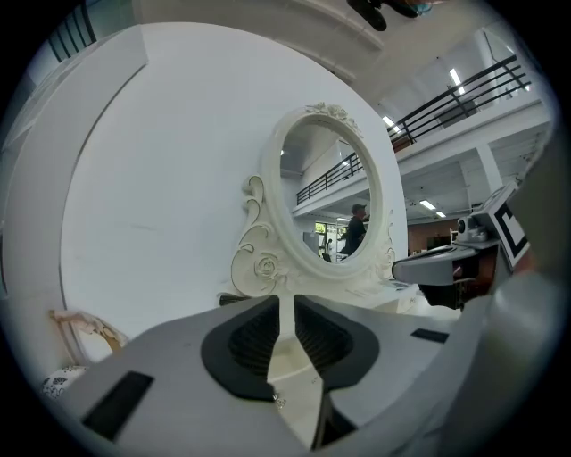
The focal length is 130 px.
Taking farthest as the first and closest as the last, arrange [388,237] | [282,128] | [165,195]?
[388,237] > [282,128] > [165,195]

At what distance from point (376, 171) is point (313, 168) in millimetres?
321

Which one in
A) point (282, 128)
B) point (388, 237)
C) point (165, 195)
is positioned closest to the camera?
point (165, 195)

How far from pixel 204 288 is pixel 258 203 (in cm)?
25.5

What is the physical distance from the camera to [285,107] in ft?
1.392

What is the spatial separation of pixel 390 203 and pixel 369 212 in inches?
4.74

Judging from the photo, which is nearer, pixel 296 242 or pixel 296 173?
pixel 296 242

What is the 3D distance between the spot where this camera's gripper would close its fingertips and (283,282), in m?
0.238

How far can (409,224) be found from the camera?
15.035 ft

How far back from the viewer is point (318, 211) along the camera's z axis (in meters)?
0.417

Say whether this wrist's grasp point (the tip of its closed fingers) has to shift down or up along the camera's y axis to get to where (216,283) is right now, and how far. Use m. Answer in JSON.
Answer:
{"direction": "down", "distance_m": 0.092}

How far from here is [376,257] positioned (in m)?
0.453

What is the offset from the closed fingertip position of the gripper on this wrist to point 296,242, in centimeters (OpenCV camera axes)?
(2.4, -1.2, 22.7)

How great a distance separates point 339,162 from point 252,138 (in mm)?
340

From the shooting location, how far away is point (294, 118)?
379mm

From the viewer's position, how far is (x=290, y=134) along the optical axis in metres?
0.387

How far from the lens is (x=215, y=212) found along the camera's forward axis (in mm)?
321

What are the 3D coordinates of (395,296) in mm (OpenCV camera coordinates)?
(358, 228, 329)

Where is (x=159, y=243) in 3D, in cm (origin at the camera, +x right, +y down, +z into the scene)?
(-31.5, 4.4, 26.6)

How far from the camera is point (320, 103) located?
1.356 feet

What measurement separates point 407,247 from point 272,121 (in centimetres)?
97.3

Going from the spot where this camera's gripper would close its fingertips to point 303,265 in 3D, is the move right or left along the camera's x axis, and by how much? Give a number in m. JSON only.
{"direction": "right", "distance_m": 0.043}

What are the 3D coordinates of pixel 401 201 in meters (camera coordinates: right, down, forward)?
(0.719, -0.152, 0.668)

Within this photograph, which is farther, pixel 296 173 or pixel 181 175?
pixel 296 173

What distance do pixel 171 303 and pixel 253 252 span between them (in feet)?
0.864

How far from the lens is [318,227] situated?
0.407m
